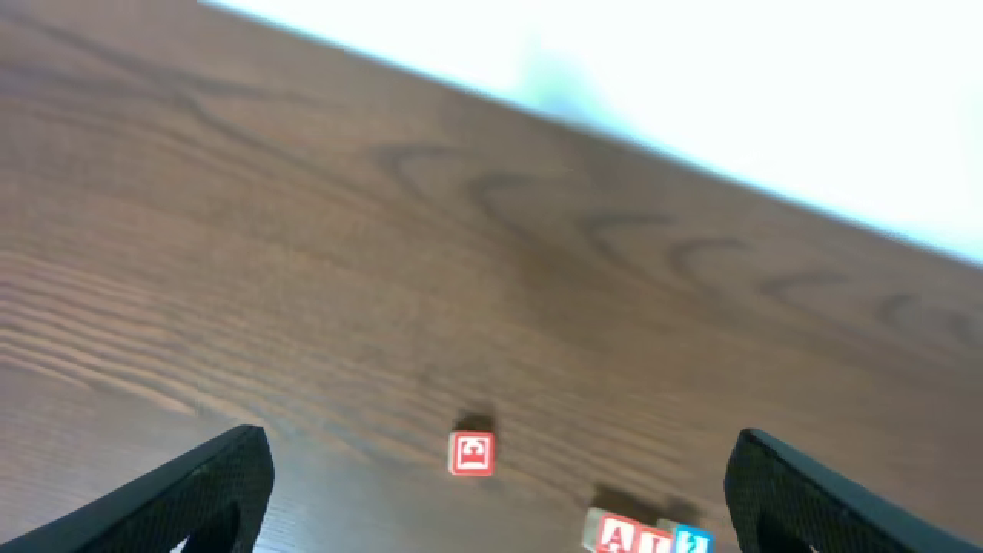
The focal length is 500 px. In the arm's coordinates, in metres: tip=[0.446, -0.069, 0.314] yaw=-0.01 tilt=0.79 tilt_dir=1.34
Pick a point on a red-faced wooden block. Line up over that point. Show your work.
Red-faced wooden block: pixel (472, 452)
Where the gripper would land: (404, 441)
Offset right in the image ≈ 0.050 m
Offset up in the image ≈ -0.007 m
Image right, in the arm's axes = (cos(yaw), sin(yaw)) = (cos(-0.01), sin(-0.01)) = (1.000, -0.010)
Image up, in the arm's axes = (-sin(yaw), cos(yaw)) = (0.010, 1.000)
Move = offset right * image right + offset up * image up = 0.050 * (1.000, -0.010) + (-0.007) * (0.010, 1.000) = (0.050, -0.007) m
Target = tip + move = (0.446, -0.069) + (0.050, -0.007) = (0.496, -0.076) m
Distance to move = sqrt(0.050^2 + (-0.007)^2) = 0.050 m
Lined up before moving (within 0.02 m)? 0.050 >= 0.02, so no
